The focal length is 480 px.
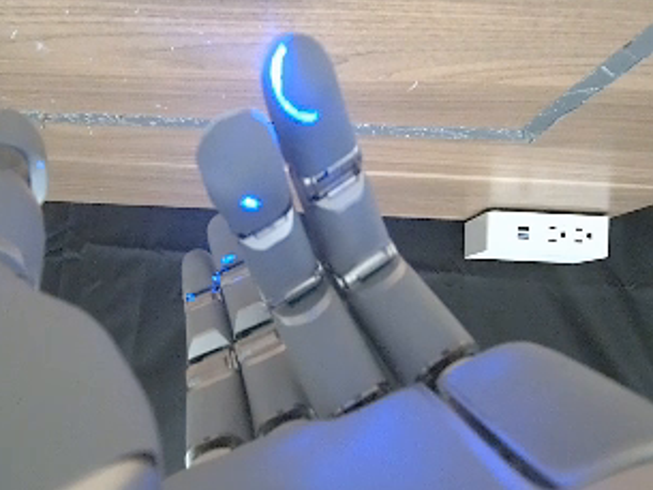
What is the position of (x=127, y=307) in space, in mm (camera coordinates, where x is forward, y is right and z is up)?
(573, -251, -72)

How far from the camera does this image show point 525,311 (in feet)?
2.036

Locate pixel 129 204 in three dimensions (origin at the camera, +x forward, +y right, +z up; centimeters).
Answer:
(59.4, -25.1, 4.6)

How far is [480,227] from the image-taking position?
22.93 inches

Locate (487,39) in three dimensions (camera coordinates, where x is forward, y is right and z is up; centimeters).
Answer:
(25.6, 7.5, 8.9)

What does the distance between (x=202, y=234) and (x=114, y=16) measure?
375 millimetres

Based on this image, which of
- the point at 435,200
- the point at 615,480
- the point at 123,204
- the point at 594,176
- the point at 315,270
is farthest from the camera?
the point at 123,204

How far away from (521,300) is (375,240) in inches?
21.94

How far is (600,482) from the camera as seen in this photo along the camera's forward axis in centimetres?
6.0

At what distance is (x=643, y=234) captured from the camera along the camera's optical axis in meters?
0.601

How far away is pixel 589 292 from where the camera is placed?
2.038ft

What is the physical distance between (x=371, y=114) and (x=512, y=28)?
10.7cm

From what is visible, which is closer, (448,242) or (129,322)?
(129,322)

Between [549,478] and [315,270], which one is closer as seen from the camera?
[549,478]

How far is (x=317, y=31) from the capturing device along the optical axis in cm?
24.7

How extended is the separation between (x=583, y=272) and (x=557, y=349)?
9.2 centimetres

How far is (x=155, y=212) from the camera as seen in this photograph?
59.5cm

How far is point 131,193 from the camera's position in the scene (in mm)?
539

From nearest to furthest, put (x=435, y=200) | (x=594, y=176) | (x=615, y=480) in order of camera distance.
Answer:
(x=615, y=480) → (x=594, y=176) → (x=435, y=200)

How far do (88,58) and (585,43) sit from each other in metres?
0.257

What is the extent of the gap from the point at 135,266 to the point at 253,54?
0.392 metres

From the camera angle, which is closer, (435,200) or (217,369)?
(217,369)

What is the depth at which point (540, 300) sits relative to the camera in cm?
62.4
